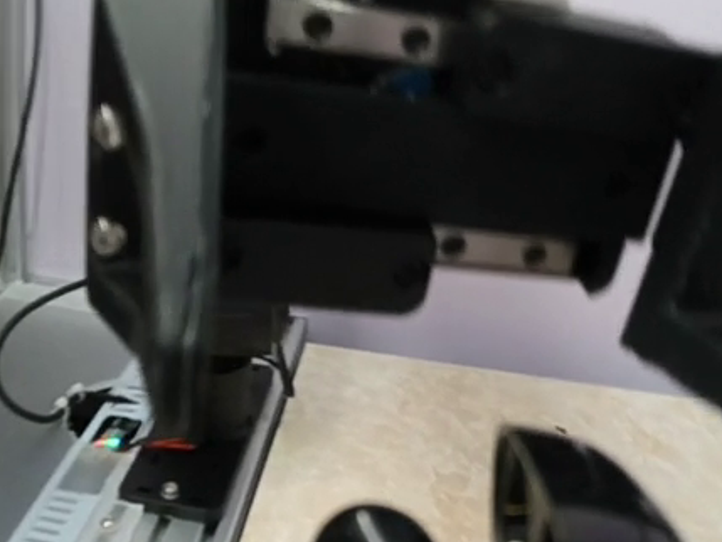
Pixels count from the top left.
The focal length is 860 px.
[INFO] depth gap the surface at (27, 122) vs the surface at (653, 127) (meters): 0.569
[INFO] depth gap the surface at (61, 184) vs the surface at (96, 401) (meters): 0.151
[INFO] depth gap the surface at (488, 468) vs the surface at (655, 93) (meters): 0.461
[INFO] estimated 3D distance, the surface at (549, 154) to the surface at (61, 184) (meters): 0.700
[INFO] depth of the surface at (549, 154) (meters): 0.172
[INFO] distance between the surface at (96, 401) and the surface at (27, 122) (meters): 0.270
